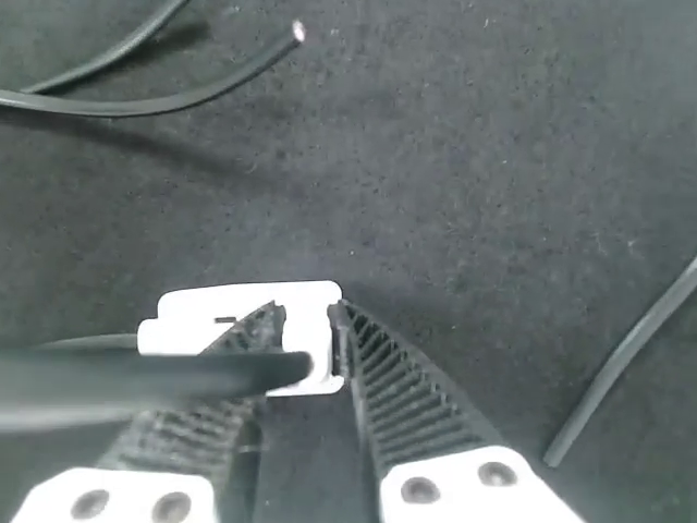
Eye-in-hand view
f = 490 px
[request] If I'm looking through this camera, how far away is the surface at (256, 74) (inches)?
[reply] 6.1 inches
[request] How far are the surface at (347, 497) and the surface at (256, 74) from each other (inches)?
[reply] 5.2 inches
[request] How far is the surface at (106, 94) to the surface at (570, 243) (inches)?
[reply] 6.0 inches
